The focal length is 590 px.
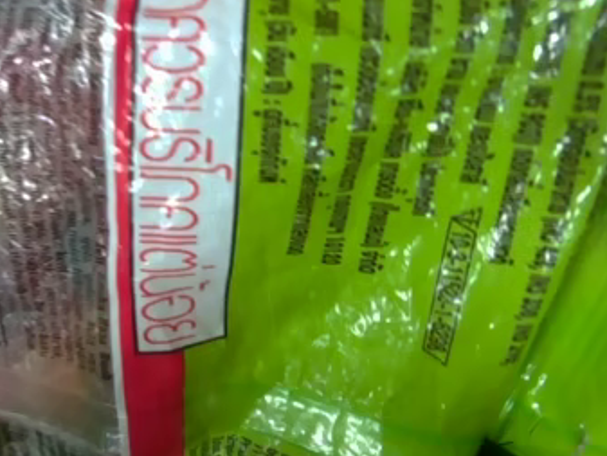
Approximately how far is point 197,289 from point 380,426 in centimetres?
3.4

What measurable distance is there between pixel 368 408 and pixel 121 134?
0.167 feet

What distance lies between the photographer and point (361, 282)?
0.080 metres

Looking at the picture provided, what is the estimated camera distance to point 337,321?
3.20 inches

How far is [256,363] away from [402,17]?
48 mm

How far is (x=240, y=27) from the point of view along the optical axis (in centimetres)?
6.7

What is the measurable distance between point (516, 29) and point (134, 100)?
46 millimetres

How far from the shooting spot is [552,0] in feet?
0.243

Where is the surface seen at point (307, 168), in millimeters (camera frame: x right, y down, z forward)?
(0, -7, 74)

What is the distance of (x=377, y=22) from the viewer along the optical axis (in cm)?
7.1

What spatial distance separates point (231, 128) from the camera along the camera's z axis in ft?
0.230

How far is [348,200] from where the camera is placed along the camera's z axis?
0.077 metres

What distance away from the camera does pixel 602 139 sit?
0.079 m

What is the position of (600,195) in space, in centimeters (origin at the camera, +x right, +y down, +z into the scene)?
(3.7, -0.4, 8.1)

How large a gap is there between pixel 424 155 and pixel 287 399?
0.039 m

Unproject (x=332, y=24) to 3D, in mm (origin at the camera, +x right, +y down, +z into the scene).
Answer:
(3, -23, 70)

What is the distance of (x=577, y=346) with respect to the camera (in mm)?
90
